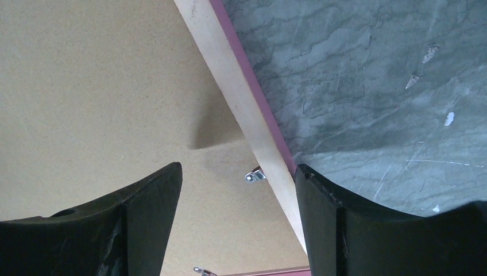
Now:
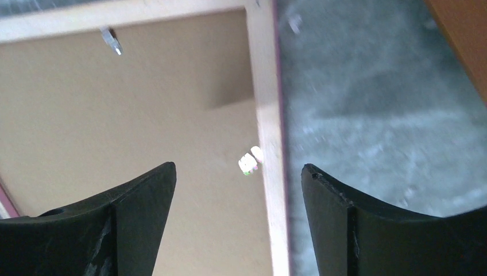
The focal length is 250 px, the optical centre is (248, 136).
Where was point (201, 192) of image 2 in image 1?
[127, 81]
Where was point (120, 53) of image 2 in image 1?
out of view
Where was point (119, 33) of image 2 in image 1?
out of view
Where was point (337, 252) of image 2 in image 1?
on the gripper
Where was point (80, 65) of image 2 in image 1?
out of view
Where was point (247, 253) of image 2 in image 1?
[199, 176]
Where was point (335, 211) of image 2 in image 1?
on the gripper
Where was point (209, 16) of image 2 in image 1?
out of view
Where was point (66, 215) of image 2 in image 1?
on the gripper
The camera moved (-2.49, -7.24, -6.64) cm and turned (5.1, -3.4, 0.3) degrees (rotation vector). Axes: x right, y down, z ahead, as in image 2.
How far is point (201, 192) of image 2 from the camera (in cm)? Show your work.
Match in image 1: (127, 81)
Lens distortion: small
Without the rotation = (127, 81) rotated by (-5.1, 3.4, -0.3) degrees = (146, 106)
Shift in y = 106 − 192 = -86 px
Pixels from centre = 106 − 136 = -30 px
Depth = (focal length × move down − pixels from centre × move ahead) ÷ shift = (250 × (-7.24) − (-30) × (-6.64)) ÷ (-86) = (-1810 − 199.2) ÷ (-86) = -2009.2 ÷ (-86) = 23.4 cm
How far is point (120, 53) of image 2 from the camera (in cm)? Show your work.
Match in image 1: out of view, so can't triangulate
Depth by eye ≈ 19.2 cm
